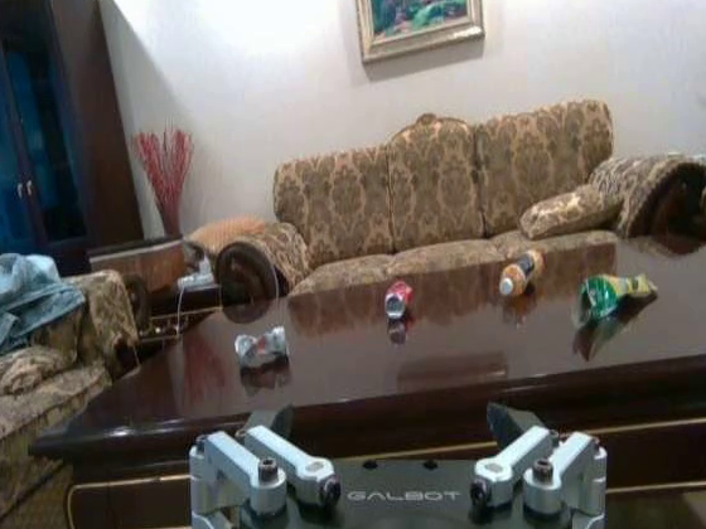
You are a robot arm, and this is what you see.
(1) Depth check: is point (615, 386) in front of point (61, 111) from the camera's point of view? Write 1 for yes and 0 for no.
Solution: 1
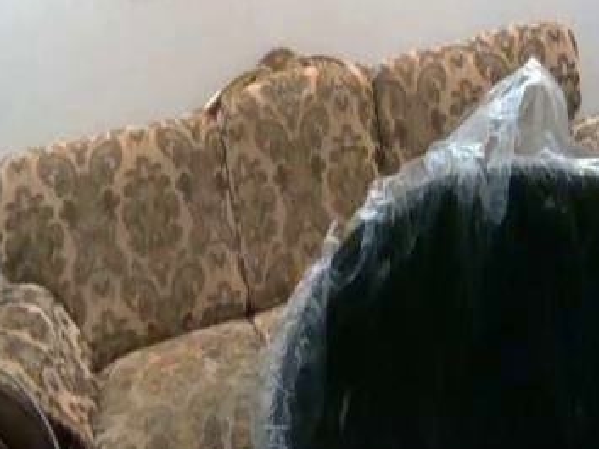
(2) Depth check: is point (362, 151) in front of point (380, 263) from the camera's point of view? Write 1 for yes and 0 for no.
Solution: 0
